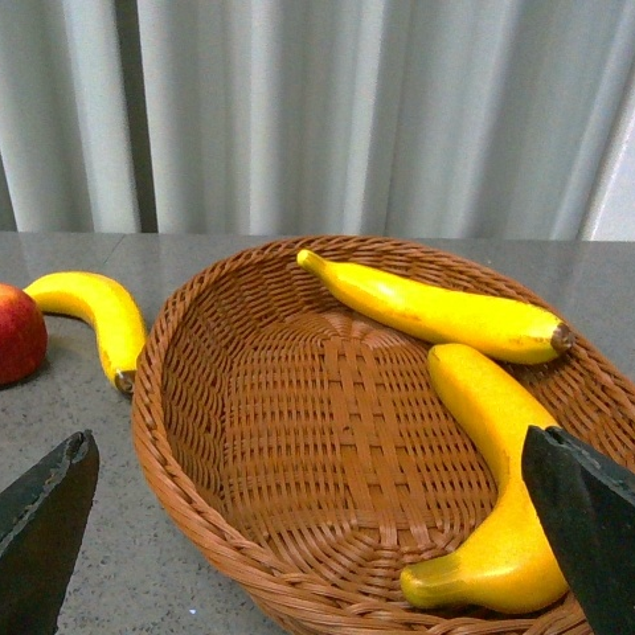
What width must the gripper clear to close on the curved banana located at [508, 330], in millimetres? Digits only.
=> 38
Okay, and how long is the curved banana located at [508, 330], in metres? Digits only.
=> 0.179
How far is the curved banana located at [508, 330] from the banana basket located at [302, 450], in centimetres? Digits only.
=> 14.6
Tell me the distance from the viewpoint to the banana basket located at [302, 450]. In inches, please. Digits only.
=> 12.0
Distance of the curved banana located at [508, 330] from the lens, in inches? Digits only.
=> 12.6
